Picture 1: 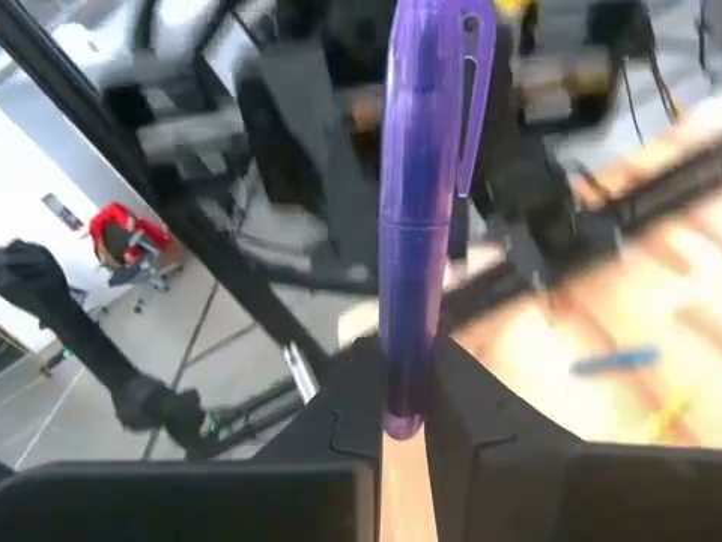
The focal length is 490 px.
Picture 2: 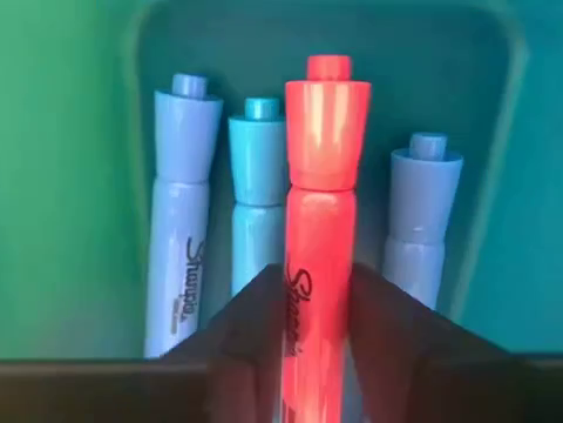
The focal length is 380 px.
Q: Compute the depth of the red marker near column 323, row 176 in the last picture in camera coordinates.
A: 0.09 m
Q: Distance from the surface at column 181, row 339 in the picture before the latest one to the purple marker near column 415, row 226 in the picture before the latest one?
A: 3.82 m
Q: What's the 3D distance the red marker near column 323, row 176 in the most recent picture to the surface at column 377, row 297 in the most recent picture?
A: 0.03 m
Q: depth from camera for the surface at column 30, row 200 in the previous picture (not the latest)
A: 4.64 m
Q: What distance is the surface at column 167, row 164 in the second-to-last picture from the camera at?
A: 0.19 m
